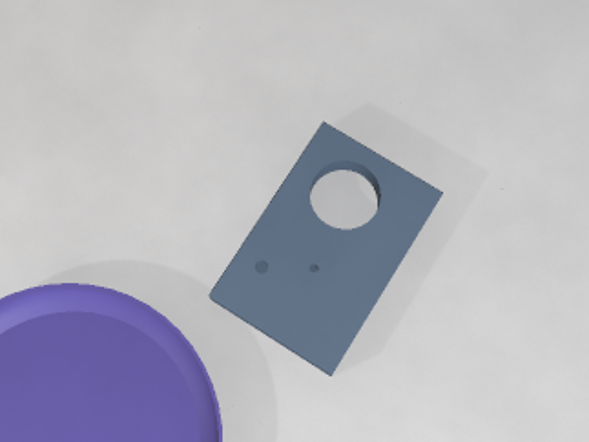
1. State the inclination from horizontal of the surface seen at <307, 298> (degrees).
0°.
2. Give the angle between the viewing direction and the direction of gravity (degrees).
13°.
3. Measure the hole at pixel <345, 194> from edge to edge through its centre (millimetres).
33 millimetres.
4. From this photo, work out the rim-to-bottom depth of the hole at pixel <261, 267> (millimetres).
5 millimetres.
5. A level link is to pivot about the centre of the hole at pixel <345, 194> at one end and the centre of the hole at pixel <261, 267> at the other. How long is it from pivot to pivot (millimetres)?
52 millimetres.
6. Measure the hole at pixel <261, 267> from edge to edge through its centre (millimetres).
6 millimetres.
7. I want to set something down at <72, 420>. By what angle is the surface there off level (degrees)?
0°.
